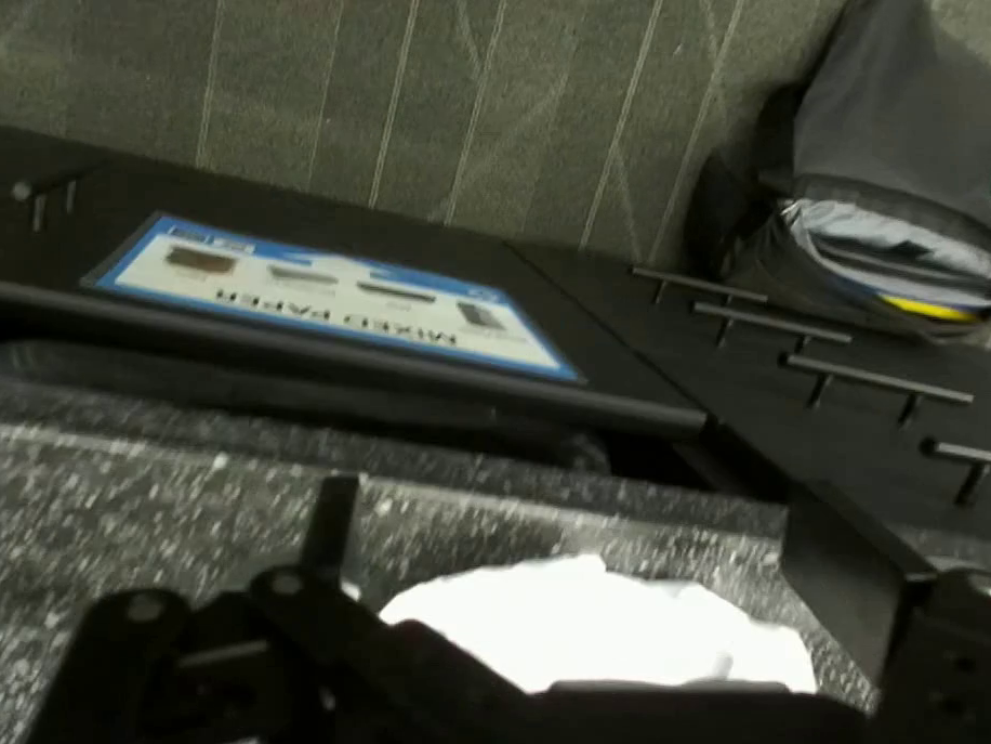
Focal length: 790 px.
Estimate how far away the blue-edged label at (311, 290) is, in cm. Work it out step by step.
Real size ≈ 28.6 cm
Opposite edges: (121, 249), (548, 342)
Apparent size = √((548 − 121)² + (342 − 249)²) = 437 px
Depth = focal length × real size / apparent size = 790 × 28.6 / 437 = 51.7 cm
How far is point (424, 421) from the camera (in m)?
0.460
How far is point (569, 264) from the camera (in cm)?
91.4
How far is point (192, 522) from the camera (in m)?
0.258
